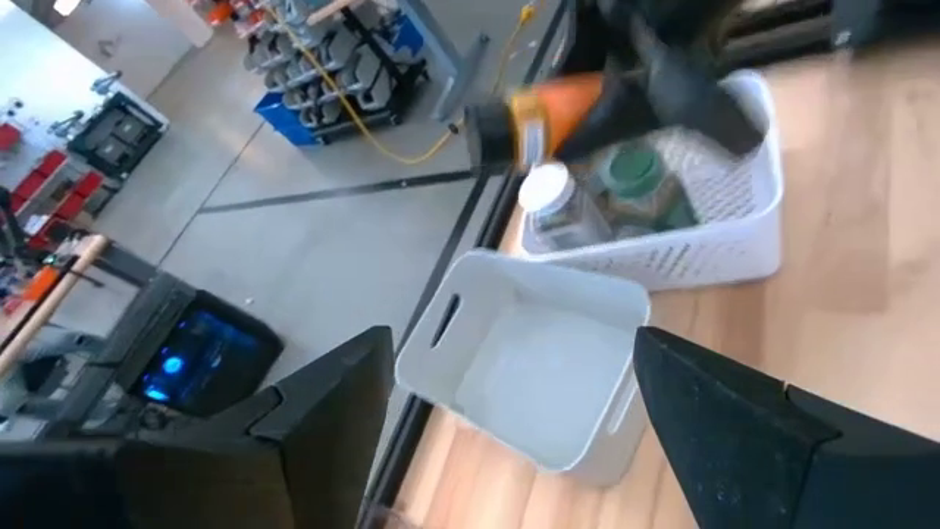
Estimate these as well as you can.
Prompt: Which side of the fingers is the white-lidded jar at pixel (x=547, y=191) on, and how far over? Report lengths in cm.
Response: 4.7 centimeters to the right

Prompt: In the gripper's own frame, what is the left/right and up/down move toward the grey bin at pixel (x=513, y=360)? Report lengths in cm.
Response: 2.6 centimeters to the right, 17.7 centimeters down

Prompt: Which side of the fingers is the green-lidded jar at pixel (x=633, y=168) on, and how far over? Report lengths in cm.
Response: 10.5 centimeters to the right

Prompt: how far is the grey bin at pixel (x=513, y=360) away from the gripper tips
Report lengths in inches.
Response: 13.5 inches

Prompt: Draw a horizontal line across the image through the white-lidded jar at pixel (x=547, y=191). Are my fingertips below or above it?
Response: below

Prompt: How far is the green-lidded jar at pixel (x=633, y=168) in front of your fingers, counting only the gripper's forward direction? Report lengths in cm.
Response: 25.4 centimeters

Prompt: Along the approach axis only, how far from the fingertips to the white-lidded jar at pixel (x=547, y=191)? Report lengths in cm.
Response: 28.3 centimeters

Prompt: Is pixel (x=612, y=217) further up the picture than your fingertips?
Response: yes

